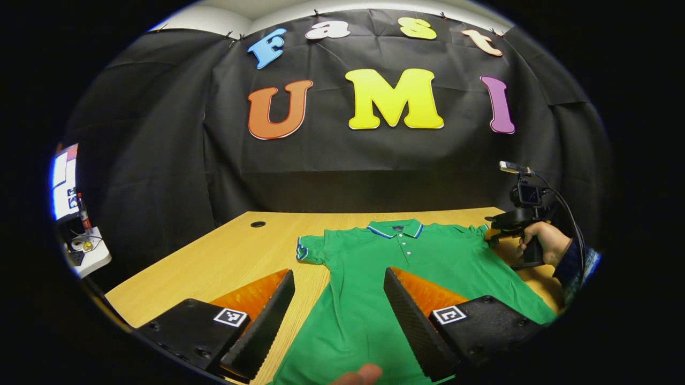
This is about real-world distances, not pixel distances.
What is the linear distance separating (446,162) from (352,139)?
0.37 metres

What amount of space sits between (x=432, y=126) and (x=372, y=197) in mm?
378

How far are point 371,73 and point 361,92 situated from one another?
113 millimetres

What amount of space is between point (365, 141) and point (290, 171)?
30.1 centimetres

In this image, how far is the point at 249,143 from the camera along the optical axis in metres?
0.61

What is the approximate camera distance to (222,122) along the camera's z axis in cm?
57.4

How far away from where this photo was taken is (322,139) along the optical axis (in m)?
0.58

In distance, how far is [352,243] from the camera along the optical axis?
414 millimetres

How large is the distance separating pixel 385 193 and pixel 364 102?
1.256 feet

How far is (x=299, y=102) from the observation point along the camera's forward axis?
55.4 cm

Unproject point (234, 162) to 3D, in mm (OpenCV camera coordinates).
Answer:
(-461, -154, 623)

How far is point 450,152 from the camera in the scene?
54.0cm

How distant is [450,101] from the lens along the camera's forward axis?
0.49m

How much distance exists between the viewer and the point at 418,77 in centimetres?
47.3

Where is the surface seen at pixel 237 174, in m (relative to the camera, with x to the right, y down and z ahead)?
(-0.451, -0.098, 0.646)

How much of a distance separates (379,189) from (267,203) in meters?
0.45

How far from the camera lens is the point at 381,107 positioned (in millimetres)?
523

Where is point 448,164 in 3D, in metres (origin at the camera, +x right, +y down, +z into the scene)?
(0.405, -0.127, 0.550)
